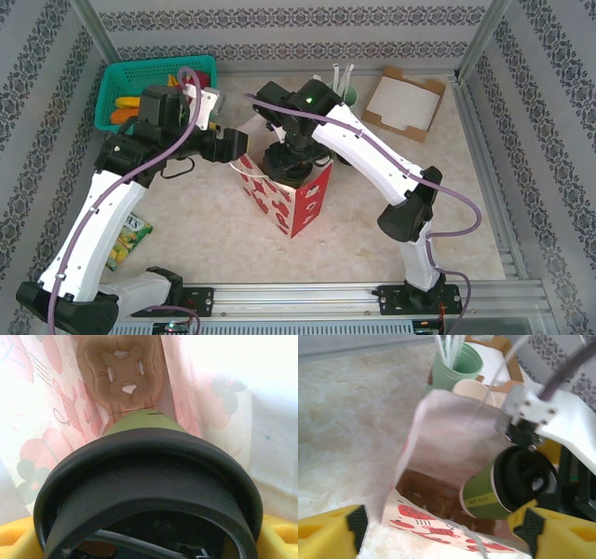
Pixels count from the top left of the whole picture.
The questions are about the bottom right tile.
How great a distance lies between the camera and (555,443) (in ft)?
0.582

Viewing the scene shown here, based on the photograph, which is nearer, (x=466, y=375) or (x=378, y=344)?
(x=466, y=375)

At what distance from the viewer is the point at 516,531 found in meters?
0.160

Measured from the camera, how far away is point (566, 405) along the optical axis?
0.427ft

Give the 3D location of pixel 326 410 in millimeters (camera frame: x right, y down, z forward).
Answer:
(-272, -88, 421)

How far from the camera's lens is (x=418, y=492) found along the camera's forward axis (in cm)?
38.2

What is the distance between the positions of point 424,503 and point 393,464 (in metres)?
0.115

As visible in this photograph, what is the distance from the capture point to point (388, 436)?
439 millimetres

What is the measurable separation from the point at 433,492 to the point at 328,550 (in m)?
0.322

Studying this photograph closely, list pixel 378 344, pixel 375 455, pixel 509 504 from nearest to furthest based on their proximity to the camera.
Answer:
pixel 509 504 → pixel 375 455 → pixel 378 344

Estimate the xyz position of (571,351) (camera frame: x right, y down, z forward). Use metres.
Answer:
(0.449, -0.337, 0.635)

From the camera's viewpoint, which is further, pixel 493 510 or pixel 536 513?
pixel 493 510

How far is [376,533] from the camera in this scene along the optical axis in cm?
35.0

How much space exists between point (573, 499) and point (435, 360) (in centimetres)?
37.2

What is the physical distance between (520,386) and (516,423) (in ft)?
0.122

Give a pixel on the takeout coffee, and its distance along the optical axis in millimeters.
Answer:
(484, 496), 213 millimeters

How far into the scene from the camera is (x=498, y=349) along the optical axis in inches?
27.54

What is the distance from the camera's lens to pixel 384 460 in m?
0.413
